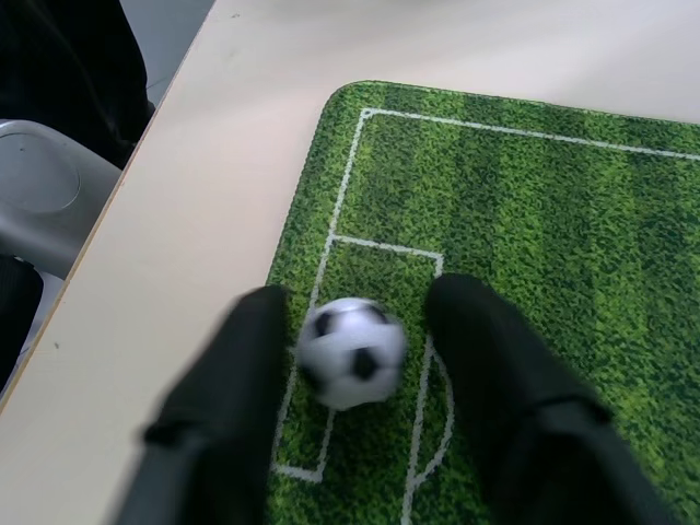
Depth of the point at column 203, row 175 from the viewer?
13 centimeters
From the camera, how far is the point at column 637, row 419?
9 centimeters
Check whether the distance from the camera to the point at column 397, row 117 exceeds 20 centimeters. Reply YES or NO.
NO
